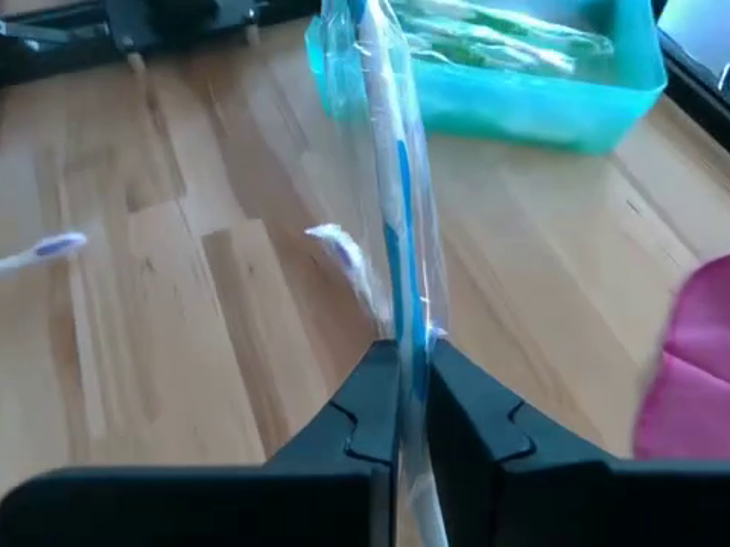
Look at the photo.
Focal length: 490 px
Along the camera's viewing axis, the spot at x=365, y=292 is 32 centimeters out.
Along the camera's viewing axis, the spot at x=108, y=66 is 44 centimeters out.
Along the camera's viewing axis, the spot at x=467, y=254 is 34 centimeters out.
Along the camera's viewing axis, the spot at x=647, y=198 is 36 centimeters out.
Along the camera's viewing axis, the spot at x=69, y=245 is 33 centimeters out.
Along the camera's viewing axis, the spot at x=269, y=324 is 31 centimeters out.
